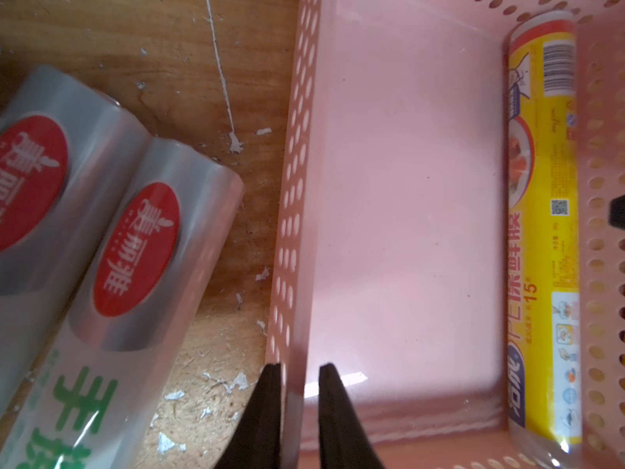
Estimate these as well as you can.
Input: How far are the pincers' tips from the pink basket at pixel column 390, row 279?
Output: 10.9 centimeters.
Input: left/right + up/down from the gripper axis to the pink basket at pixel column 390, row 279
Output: 6.6 centimeters right, then 2.2 centimeters down.
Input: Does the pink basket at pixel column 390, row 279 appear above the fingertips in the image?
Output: Yes.
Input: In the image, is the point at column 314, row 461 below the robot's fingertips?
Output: Yes.
